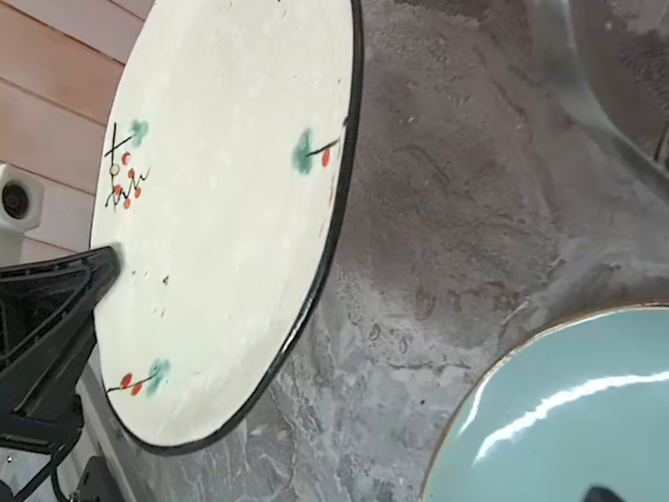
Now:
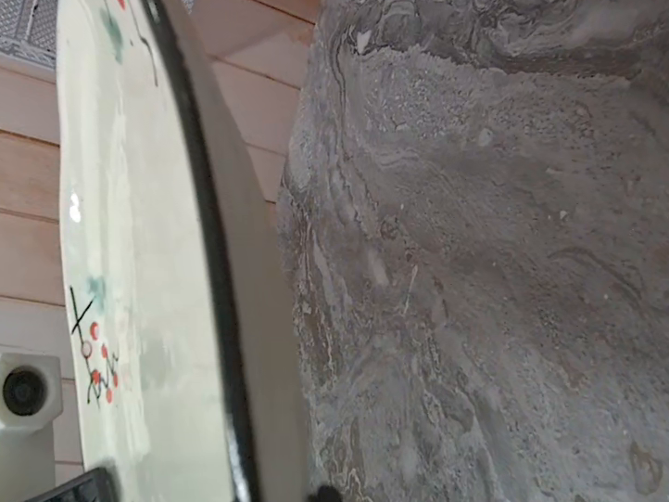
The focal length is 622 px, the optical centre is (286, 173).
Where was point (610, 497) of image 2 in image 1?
[397, 324]
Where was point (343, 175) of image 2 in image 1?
hidden
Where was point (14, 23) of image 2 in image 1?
out of view
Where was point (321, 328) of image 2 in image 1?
hidden
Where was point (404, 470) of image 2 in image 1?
hidden
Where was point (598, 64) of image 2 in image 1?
[461, 6]
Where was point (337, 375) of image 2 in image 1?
hidden
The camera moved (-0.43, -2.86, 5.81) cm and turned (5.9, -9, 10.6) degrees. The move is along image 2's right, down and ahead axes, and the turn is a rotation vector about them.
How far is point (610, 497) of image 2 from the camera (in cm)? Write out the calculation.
In image 1: (397, 324)
Lens distortion: small, but non-square pixels can throw off triangulation
Depth by eye ≈ 23.6 cm
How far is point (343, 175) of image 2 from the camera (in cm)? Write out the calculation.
In image 1: hidden, so can't triangulate
Depth by eye ≈ 48.6 cm
